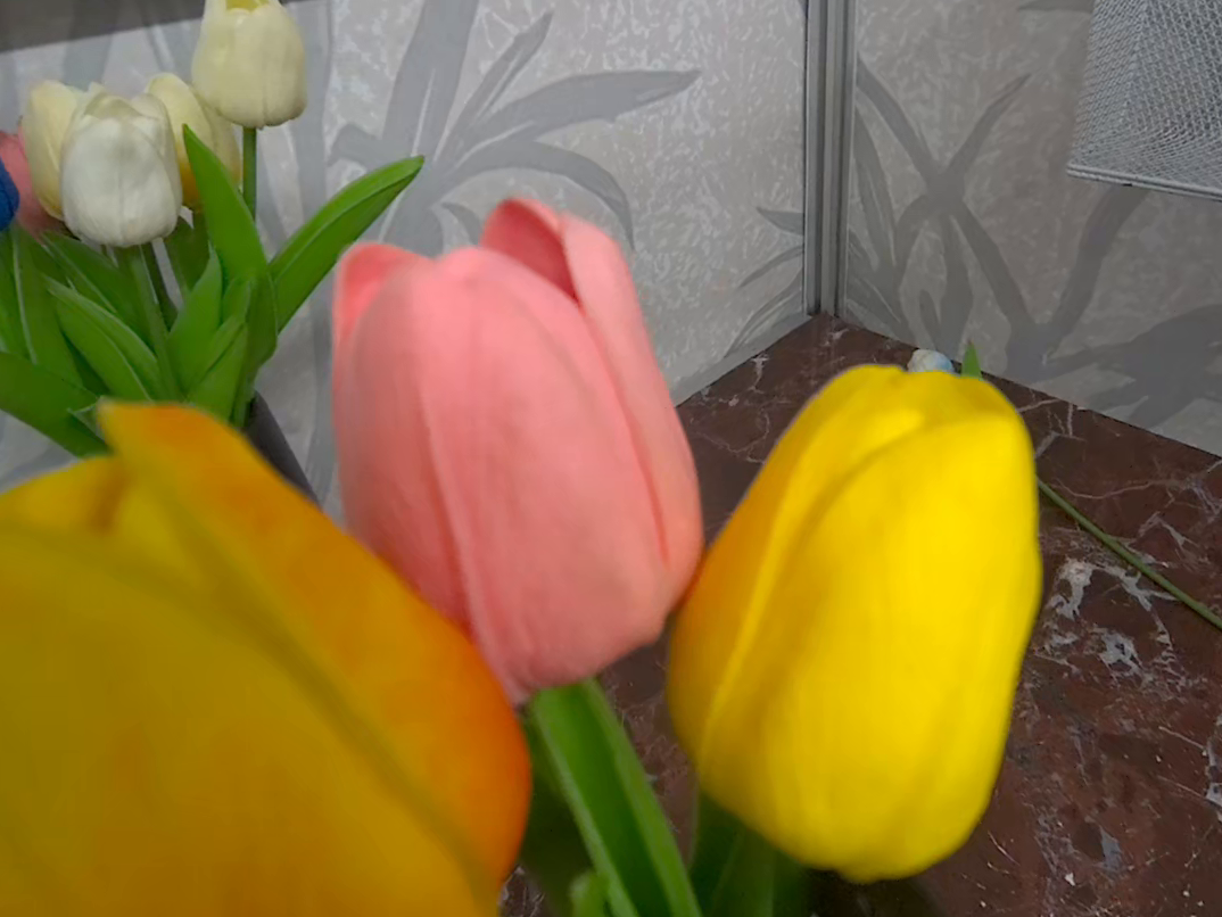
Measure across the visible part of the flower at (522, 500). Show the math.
True size: about 4.1 cm
Edges: (442, 259), (582, 678)
Size in the image = sqrt((582 - 442)^2 + (678 - 259)^2) = 442 px
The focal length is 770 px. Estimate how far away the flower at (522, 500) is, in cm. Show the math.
Depth = focal length * true size / size in the image = 770 * 4.1 / 442 = 7.1 cm
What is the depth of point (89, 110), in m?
0.240
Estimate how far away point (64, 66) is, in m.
0.371
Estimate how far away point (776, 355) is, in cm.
73.9
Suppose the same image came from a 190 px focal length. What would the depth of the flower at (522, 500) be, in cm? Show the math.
Depth = focal length * true size / size in the image = 190 * 4.1 / 442 = 1.8 cm
